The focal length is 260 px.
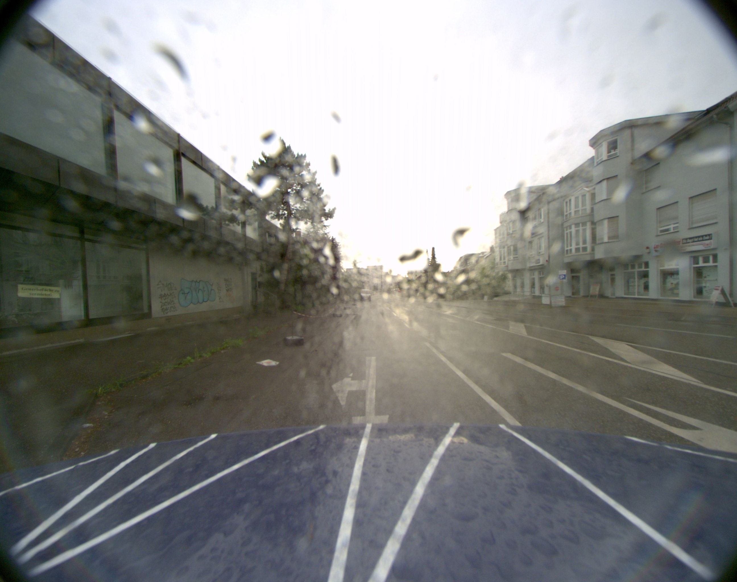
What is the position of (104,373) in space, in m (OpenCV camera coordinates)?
(-5.31, 1.59, 5.17)

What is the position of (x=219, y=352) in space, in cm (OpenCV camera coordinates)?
(-410, 160, 706)

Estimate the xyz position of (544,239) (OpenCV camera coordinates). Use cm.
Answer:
(1690, -522, 2501)

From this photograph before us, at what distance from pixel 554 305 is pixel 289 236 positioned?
19.1 m

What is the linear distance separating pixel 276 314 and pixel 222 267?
4.18 metres

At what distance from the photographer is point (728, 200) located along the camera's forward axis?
1249 cm

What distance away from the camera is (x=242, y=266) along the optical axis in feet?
55.1

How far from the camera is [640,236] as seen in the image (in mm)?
17297

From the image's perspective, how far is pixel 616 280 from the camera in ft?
65.0

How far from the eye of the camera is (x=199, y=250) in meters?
11.3

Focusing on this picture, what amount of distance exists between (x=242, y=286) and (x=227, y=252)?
388cm

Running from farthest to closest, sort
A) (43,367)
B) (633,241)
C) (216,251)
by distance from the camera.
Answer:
(633,241) > (216,251) > (43,367)

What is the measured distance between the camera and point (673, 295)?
621 inches

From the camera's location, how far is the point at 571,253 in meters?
21.5

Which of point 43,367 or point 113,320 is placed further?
point 113,320

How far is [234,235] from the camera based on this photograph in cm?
1322

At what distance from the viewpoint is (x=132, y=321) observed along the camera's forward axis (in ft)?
29.3

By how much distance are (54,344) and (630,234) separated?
28.4m

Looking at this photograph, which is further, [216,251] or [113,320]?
[216,251]

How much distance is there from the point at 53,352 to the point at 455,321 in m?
13.9

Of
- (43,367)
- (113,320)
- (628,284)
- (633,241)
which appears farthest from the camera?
(628,284)

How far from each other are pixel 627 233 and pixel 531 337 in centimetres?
1602

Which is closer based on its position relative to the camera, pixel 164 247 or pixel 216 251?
pixel 164 247
